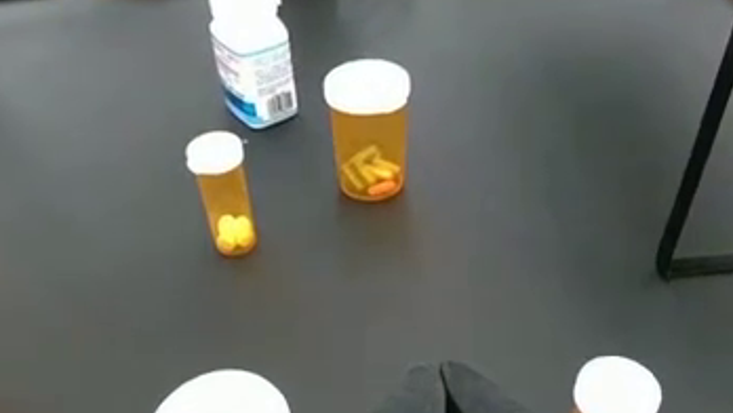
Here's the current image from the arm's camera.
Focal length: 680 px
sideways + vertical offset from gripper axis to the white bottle 8.3 cm left and 4.0 cm up, then it's aligned.
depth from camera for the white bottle That's 41.3 cm.
